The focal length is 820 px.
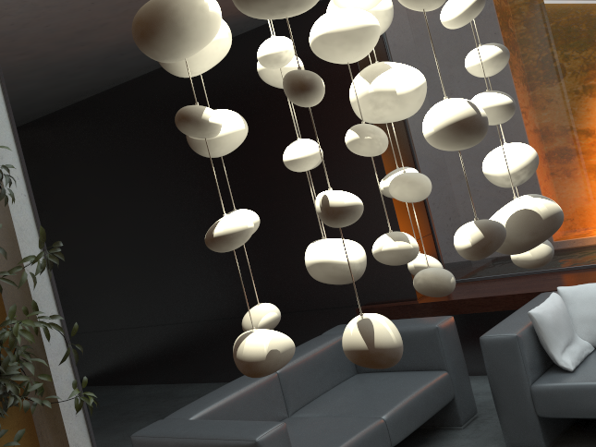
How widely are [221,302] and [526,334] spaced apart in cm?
361

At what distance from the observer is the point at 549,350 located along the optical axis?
14.9ft

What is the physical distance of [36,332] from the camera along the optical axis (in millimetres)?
3634

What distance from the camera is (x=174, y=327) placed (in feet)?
26.4

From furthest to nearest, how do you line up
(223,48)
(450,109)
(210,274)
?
(210,274) → (223,48) → (450,109)

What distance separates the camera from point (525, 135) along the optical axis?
602 cm

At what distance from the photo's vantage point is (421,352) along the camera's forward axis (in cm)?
518

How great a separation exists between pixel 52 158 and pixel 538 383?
5.97 metres

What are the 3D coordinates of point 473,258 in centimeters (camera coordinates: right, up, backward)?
(27, -5, -128)

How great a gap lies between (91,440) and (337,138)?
10.8ft

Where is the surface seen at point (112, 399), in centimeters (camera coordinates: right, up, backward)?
(-186, -176, -820)

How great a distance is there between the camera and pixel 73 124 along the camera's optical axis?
835cm

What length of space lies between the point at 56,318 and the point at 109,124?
15.2ft

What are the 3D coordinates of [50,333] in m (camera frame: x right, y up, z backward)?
(-1.16, -0.52, -3.82)

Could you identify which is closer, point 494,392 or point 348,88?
point 494,392

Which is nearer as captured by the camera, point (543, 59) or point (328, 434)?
point (328, 434)

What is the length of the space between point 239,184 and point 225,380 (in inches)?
76.2

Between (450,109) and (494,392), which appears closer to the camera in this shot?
(450,109)

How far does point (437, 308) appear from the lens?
6096 millimetres

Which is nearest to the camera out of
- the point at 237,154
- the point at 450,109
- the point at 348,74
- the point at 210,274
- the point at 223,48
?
the point at 450,109

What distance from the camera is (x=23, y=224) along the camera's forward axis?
378cm

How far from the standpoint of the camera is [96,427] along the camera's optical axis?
7.28m

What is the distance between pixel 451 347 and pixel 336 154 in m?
1.96
